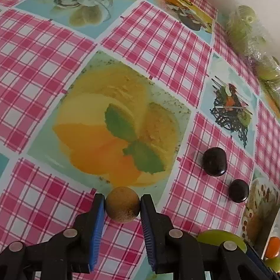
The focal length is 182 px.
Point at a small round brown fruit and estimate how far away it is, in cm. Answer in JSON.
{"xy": [122, 205], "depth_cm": 11.1}
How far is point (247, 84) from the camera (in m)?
0.228
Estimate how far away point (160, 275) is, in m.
0.136
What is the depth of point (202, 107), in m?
0.182
